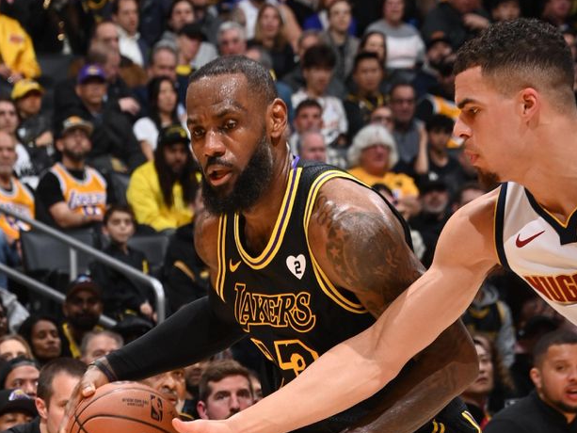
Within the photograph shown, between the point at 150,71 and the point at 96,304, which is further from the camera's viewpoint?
the point at 150,71

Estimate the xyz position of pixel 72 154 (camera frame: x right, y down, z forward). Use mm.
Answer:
(-1751, -499, 9784)

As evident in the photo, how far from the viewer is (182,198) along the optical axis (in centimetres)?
993

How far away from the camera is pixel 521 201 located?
3.47 meters

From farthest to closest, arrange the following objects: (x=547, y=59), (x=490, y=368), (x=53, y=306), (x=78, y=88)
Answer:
(x=78, y=88)
(x=53, y=306)
(x=490, y=368)
(x=547, y=59)

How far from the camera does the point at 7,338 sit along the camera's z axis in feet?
25.0

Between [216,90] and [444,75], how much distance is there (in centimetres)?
922

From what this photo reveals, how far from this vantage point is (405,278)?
3622 mm

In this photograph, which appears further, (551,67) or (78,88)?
(78,88)

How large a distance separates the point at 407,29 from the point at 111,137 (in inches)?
161

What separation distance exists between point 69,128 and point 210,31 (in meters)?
3.19

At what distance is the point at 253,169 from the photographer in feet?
12.4

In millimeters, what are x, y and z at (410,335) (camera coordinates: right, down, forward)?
(350, 341, 3475)

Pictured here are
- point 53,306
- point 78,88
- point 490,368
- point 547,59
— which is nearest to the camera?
point 547,59

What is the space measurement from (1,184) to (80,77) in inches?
68.4

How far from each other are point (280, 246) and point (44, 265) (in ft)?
18.6

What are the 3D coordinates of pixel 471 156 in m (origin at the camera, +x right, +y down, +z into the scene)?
(0.52, -0.17, 3.45)

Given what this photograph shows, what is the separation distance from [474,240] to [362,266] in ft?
1.09

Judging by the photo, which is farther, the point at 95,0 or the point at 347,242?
the point at 95,0

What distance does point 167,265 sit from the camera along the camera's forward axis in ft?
29.7

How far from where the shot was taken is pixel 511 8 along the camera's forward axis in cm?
1404

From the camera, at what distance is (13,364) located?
23.0 feet

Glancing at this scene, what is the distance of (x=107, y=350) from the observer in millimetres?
7142
